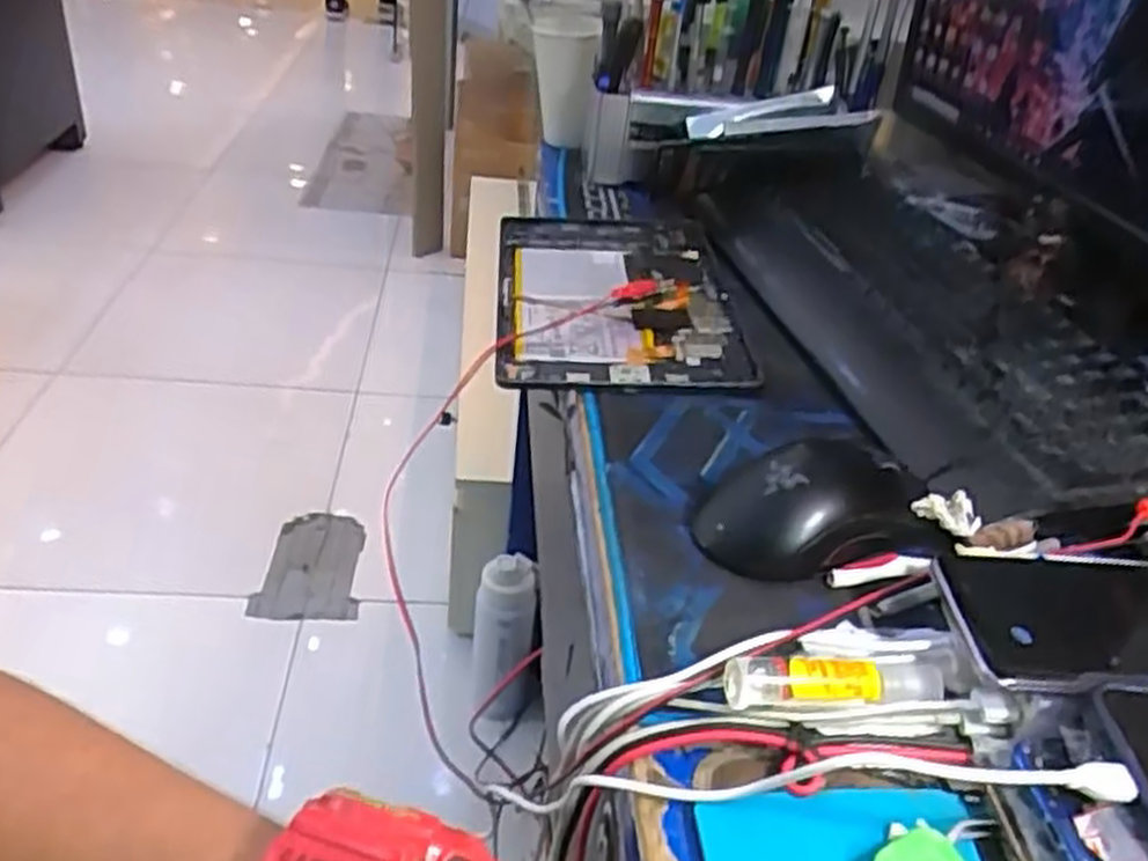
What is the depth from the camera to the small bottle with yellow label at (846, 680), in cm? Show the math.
Edge pixels: (722, 684), (942, 674)
Physical size parallel to the image plane ≈ 8.8 cm
Size in the image = √((942 − 722)² + (684 − 674)²) = 220 px
Focal length ≈ 920 px
Depth = focal length × physical size ÷ size in the image = 920 × 8.8 ÷ 220 = 36.8 cm
